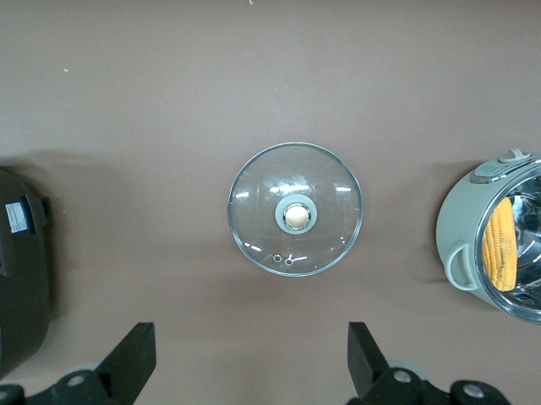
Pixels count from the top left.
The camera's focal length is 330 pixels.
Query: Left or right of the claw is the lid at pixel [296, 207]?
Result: right
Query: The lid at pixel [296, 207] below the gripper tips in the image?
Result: no
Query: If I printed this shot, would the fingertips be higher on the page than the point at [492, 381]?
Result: yes
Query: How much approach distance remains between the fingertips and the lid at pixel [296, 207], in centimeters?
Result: approx. 37.0 centimeters
